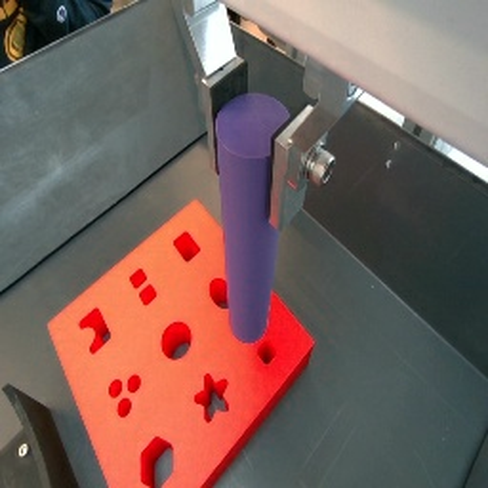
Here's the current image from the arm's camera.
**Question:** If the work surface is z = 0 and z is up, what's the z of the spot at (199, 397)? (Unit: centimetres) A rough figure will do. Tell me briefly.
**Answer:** The spot at (199, 397) is 4 cm above the work surface.

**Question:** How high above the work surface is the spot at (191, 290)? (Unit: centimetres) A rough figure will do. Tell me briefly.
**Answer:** Measured up from the work surface, the spot at (191, 290) is at 5 cm.

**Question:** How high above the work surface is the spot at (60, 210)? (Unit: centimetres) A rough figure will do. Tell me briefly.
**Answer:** Measured up from the work surface, the spot at (60, 210) is at 3 cm.

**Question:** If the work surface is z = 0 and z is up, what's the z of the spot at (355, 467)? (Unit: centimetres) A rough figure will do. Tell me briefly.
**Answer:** Measured up from the work surface, the spot at (355, 467) is at 0 cm.

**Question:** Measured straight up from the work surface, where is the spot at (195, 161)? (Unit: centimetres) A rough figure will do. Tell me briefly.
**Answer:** The spot at (195, 161) is 0 cm above the work surface.

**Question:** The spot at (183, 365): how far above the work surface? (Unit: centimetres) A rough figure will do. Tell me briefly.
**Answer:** The spot at (183, 365) is 5 cm above the work surface.

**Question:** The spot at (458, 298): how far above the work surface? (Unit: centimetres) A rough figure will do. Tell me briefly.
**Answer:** Relative to the work surface, the height of the spot at (458, 298) is 6 cm.

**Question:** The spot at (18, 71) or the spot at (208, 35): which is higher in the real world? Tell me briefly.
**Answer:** The one that's higher is the spot at (208, 35).

